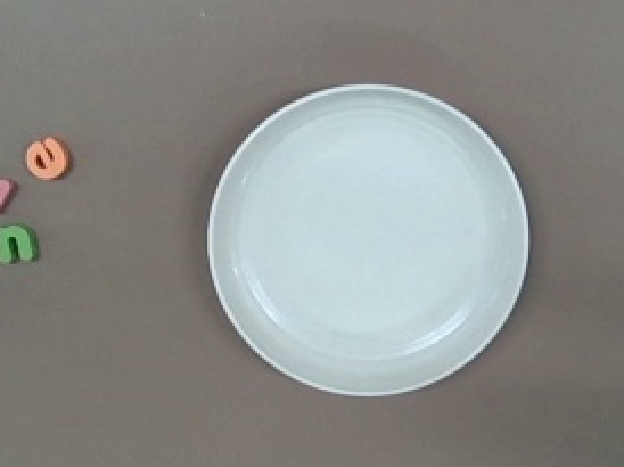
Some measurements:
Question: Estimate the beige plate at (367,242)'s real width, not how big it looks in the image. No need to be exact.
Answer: 20cm

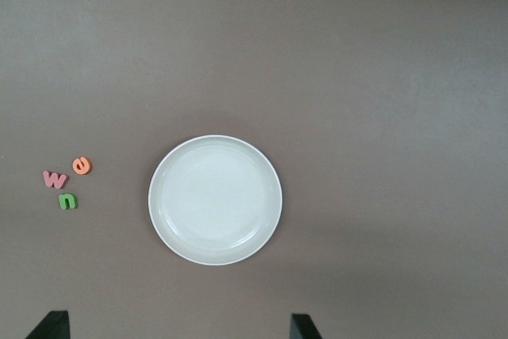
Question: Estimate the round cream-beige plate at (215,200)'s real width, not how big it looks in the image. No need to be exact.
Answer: 20cm

